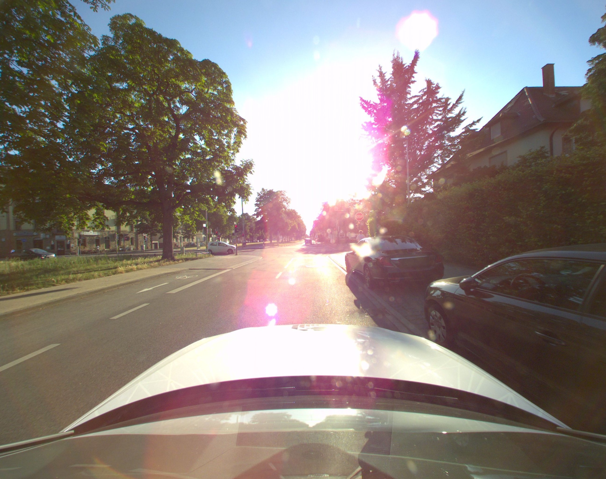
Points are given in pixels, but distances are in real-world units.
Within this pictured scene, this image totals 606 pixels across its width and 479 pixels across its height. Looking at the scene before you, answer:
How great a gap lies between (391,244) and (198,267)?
957 centimetres

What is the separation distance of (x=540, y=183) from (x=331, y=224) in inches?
1807

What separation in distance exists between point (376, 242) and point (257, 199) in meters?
49.4

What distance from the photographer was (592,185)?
4.65 metres

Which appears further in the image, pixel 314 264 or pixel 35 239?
pixel 35 239

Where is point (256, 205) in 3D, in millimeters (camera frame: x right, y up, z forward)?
(-12271, 7696, 54694)

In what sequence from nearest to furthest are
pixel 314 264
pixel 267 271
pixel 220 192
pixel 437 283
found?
1. pixel 437 283
2. pixel 267 271
3. pixel 314 264
4. pixel 220 192

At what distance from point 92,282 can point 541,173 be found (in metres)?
13.4

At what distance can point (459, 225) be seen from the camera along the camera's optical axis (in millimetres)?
8463

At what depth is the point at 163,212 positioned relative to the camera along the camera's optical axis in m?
14.4

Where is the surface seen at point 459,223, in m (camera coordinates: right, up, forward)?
(5.81, 0.54, 8.66)

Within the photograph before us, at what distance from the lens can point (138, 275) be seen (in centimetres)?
885

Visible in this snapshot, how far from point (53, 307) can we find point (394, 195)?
19247 millimetres

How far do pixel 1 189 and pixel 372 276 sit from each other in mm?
13737

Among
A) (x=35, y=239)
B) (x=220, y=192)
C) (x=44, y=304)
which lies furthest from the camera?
(x=35, y=239)

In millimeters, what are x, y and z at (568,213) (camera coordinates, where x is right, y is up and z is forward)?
(5813, 540, 5036)

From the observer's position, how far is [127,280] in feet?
25.2

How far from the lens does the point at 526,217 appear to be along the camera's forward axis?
19.6ft

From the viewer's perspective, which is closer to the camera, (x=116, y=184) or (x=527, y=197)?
(x=527, y=197)

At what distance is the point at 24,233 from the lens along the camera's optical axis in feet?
135

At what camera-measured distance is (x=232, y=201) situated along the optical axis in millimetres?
17166

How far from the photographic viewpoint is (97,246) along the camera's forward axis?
48509 mm

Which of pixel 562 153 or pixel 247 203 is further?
pixel 247 203
